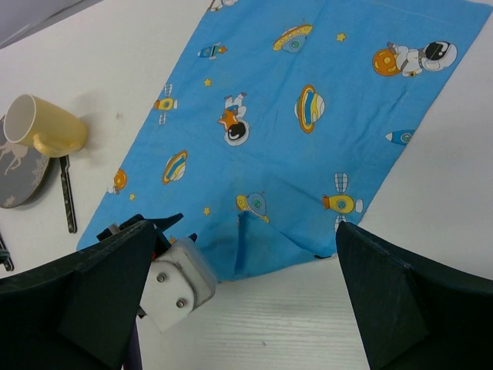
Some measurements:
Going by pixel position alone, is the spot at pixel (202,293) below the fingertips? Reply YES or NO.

YES.

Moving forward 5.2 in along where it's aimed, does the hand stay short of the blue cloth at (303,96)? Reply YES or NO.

YES.

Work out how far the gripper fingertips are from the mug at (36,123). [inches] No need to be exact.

Something like 18 in.

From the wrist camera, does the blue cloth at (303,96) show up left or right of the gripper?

Going by the photo, right.

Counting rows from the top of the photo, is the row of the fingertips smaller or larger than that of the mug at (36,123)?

The row number is larger for the fingertips.

